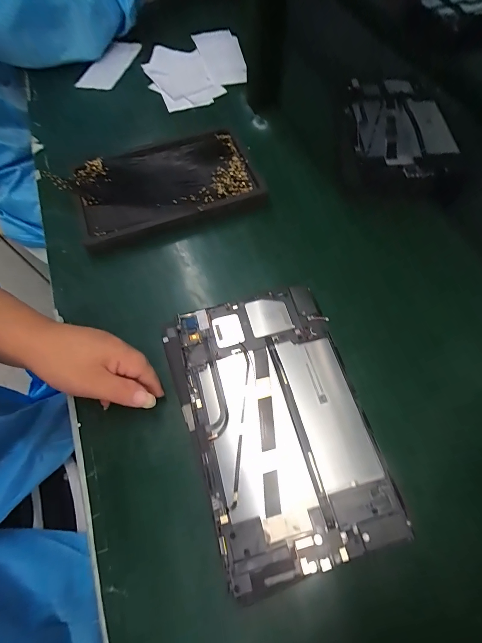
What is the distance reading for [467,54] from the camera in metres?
0.634

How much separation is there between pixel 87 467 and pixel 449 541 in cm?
32.8

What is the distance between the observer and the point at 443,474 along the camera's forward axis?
28.8 centimetres

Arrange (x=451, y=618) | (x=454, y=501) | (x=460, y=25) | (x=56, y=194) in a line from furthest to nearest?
(x=460, y=25) > (x=56, y=194) > (x=454, y=501) > (x=451, y=618)

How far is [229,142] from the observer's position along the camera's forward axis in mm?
455

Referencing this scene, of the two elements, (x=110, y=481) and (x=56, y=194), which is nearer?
(x=110, y=481)

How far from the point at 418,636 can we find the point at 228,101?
0.724 m

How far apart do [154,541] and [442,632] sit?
23.3 cm

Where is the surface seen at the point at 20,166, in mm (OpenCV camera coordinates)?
(-495, -348, 698)

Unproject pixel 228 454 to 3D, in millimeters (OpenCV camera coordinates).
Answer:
(-11, 117, 272)

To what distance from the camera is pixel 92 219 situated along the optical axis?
403 mm

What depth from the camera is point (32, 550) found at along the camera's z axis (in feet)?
0.773

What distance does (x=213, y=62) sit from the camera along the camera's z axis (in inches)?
25.20

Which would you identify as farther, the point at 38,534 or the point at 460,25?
the point at 460,25

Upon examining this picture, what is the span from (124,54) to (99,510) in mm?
786

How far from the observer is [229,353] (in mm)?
312

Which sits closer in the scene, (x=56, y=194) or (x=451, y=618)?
(x=451, y=618)

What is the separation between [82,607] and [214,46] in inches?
34.71

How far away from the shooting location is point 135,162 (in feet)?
1.463

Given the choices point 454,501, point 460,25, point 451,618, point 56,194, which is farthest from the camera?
point 460,25

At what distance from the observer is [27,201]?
73.5 centimetres

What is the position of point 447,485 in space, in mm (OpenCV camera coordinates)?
(188, 150, 283)

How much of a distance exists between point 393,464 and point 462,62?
2.680 ft
